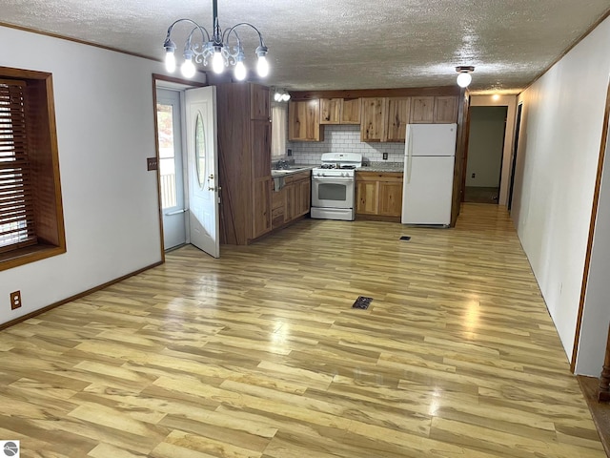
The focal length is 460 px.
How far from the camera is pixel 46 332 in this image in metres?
3.34

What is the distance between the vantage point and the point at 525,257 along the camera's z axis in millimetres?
5531

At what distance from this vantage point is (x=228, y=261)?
5266 millimetres

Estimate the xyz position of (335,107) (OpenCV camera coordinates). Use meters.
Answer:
(0.51, -2.08, 7.85)

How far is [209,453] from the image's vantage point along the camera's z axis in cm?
211

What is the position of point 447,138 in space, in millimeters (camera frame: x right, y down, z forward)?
(2158, -1364, 6930)

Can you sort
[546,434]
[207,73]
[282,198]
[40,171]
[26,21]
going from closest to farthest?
[546,434] → [26,21] → [40,171] → [207,73] → [282,198]

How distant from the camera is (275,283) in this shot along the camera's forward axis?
4500 millimetres

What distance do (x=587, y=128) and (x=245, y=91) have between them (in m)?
3.85

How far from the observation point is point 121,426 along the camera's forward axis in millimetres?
2293

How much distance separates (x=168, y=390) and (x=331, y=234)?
4412 mm

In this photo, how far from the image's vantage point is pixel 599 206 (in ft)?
8.57

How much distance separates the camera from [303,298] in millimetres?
4117

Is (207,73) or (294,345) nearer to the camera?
(294,345)

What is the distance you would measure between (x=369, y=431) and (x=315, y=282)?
2326 millimetres

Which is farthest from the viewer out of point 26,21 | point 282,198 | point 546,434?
point 282,198

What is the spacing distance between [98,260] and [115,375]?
171 centimetres

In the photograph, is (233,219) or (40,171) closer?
(40,171)

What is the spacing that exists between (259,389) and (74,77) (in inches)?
117

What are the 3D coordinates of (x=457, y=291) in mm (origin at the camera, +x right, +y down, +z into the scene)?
(1444, 589, 4320)

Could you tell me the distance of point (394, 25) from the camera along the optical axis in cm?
305

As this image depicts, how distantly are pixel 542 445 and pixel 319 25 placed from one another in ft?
9.05
